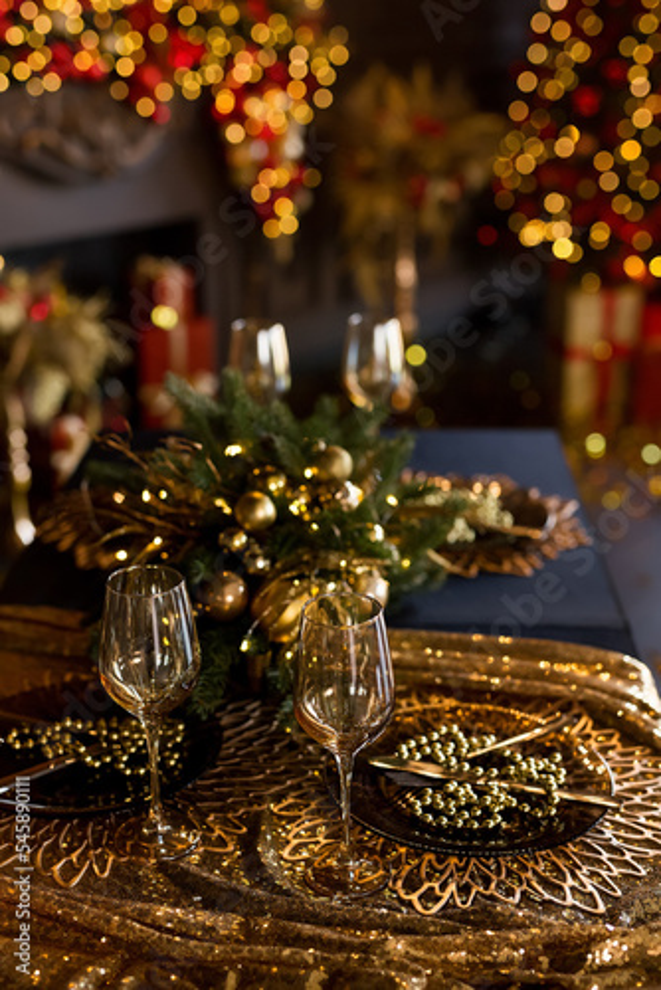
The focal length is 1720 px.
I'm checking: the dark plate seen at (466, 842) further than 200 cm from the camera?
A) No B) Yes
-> A
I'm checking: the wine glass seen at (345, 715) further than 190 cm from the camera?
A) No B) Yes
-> A
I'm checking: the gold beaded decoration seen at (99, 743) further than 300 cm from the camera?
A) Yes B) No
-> B
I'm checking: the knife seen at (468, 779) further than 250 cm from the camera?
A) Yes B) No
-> B
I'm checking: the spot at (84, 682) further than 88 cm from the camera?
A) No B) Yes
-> B
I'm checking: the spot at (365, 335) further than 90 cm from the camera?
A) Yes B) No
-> A
